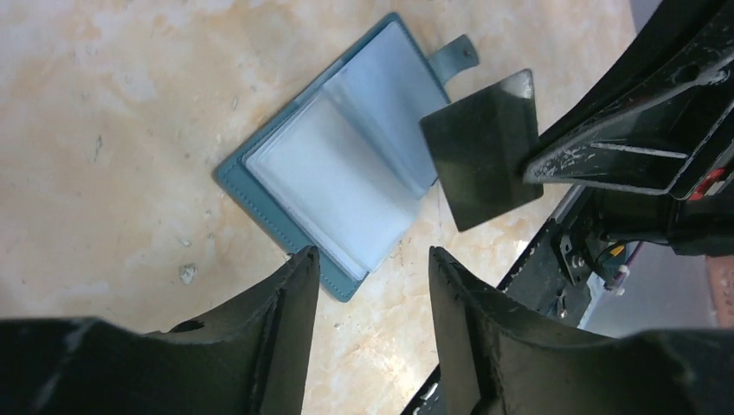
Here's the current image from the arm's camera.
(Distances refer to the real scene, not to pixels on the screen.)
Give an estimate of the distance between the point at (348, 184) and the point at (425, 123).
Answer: around 6.5 centimeters
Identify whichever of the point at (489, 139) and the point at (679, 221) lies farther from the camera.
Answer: the point at (679, 221)
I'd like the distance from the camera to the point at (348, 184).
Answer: around 21.7 centimeters
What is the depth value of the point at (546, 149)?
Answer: around 18.9 centimeters
